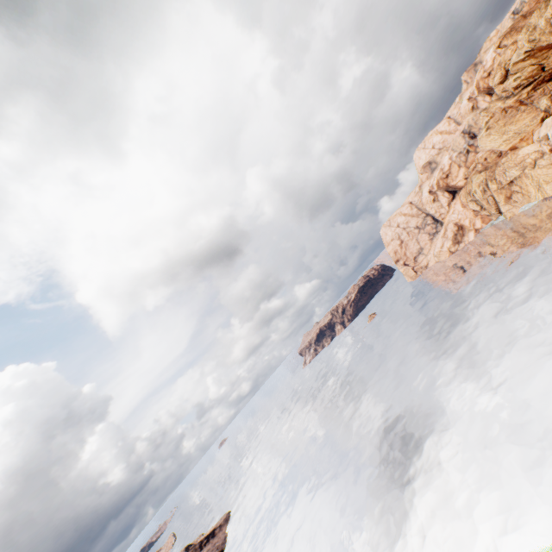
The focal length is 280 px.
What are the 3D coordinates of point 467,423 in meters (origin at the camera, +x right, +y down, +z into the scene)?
(28.16, 21.68, 40.69)

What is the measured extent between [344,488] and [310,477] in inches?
746

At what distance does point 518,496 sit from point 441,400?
71.0 ft

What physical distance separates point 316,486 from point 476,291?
6040 centimetres

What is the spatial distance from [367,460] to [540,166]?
90.4 m

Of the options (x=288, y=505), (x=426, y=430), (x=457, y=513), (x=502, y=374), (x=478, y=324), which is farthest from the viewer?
(x=288, y=505)

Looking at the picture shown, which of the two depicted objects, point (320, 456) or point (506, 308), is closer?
point (506, 308)

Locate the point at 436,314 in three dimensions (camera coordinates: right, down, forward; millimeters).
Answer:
(45860, 10942, 78688)

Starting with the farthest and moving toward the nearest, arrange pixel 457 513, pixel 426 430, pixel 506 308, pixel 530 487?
pixel 506 308, pixel 426 430, pixel 457 513, pixel 530 487

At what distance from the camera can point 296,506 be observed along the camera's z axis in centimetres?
6481

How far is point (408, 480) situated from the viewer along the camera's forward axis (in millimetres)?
41906

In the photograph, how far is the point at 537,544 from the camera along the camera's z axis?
24156 millimetres

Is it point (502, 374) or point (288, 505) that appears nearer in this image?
point (502, 374)

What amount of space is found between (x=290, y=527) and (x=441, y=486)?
40.8 m

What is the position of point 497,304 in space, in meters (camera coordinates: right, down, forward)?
(45.69, 5.79, 57.00)

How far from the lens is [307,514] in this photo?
5847cm

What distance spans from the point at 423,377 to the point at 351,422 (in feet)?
81.5

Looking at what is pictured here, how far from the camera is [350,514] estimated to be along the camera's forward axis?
155 ft

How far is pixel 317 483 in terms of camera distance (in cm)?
6450

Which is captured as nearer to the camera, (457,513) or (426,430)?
(457,513)

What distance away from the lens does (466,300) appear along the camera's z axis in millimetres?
69750

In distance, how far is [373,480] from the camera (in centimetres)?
4872

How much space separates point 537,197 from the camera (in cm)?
7788
